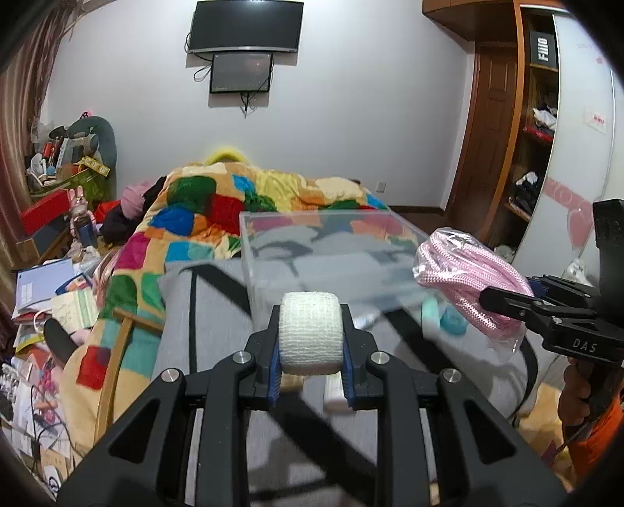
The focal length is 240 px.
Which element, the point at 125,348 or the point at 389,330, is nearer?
the point at 389,330

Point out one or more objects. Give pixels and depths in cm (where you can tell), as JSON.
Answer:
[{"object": "colourful quilt", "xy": [218, 218], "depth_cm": 68.6}, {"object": "white bandage roll", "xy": [311, 332], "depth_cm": 8.5}, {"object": "teal tape ring", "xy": [452, 324]}, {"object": "wooden wardrobe", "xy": [518, 156]}, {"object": "clear plastic bin", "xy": [331, 254]}, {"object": "mint tube", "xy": [428, 312], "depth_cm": 26.7}]

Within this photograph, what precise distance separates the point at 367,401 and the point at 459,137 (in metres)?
2.661

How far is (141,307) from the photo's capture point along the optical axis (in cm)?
37.5

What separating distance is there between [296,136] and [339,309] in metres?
1.738

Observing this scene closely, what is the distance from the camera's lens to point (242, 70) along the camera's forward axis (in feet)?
3.781

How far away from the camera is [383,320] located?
10.56 inches

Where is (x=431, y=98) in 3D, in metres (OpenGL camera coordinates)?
(1.085, 1.384, -1.634)

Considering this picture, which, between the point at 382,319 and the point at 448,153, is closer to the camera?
the point at 382,319

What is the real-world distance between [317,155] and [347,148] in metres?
0.254

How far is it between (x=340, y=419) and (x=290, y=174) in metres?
0.878

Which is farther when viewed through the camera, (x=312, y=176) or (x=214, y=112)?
(x=312, y=176)

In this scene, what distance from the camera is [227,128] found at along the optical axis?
1421mm

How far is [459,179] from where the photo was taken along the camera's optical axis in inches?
80.19

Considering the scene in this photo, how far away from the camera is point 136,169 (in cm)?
131.6

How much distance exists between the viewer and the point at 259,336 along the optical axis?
8.9 centimetres

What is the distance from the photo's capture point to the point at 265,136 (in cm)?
153.4

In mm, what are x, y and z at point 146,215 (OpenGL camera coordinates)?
(-527, 118, -628)
